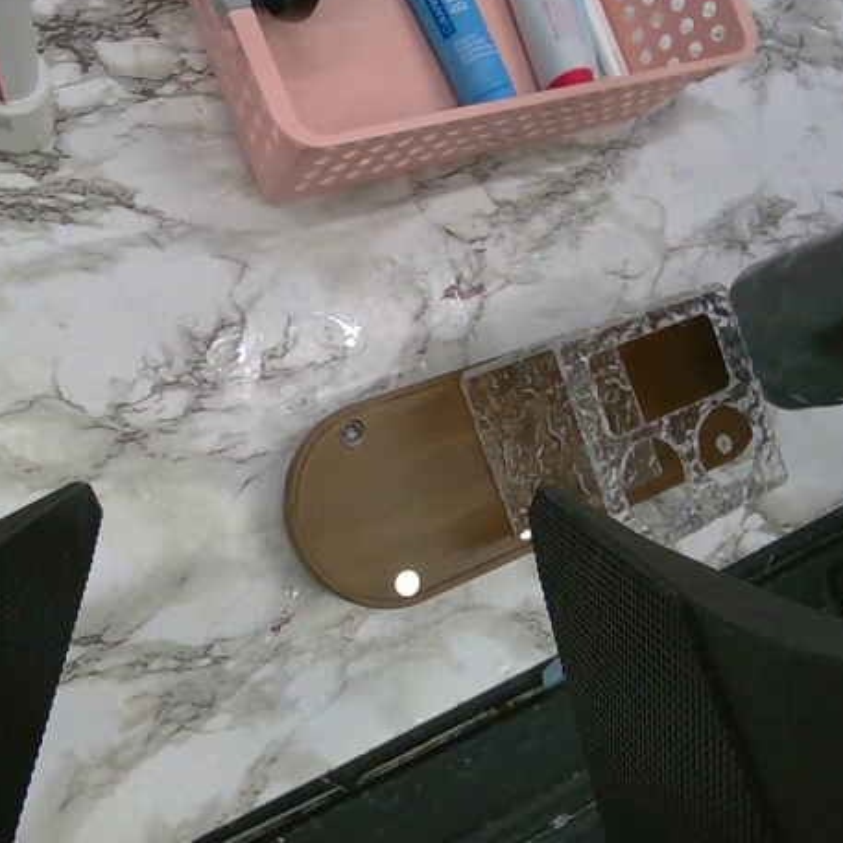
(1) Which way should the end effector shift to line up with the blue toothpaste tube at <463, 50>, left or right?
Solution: Right.
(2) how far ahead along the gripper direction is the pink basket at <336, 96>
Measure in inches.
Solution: 12.0 inches.
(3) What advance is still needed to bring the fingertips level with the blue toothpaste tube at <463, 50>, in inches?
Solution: 12.9 inches.
